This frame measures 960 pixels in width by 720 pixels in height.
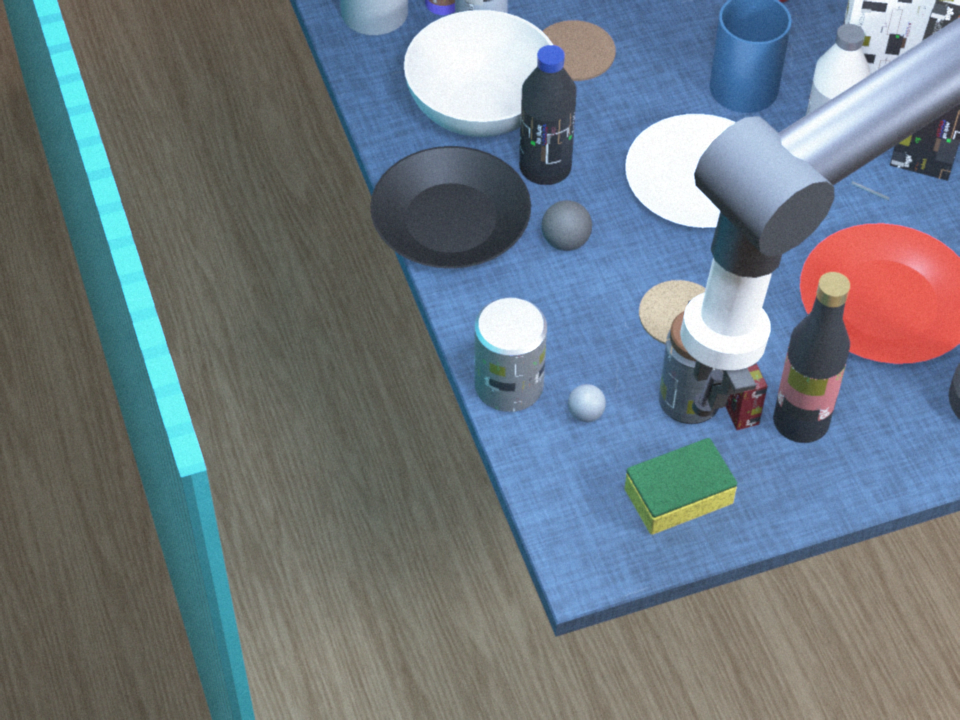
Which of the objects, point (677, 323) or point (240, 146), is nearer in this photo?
point (677, 323)

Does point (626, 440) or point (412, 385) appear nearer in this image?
point (626, 440)

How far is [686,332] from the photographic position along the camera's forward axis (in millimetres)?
1590

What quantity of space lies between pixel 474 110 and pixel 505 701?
0.856 metres

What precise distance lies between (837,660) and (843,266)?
0.772m

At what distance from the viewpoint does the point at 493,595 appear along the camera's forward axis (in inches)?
110.68

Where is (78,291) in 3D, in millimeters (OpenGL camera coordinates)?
(-639, 109, -3131)

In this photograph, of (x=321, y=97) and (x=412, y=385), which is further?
(x=321, y=97)

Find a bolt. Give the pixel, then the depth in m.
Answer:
[703,398], 1.658 m

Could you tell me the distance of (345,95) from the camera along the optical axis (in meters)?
2.355

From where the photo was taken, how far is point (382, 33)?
2.415 metres

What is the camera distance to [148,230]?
10.520 feet

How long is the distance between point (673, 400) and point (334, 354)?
3.610 ft

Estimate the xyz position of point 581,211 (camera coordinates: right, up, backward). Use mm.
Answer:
(112, 165, -2181)

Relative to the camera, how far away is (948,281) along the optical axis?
85.78 inches

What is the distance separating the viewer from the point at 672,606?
2802 millimetres

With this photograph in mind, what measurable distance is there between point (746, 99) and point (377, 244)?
100.0 cm

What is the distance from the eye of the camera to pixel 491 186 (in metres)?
2.259

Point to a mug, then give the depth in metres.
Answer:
(749, 54), 2.264 metres
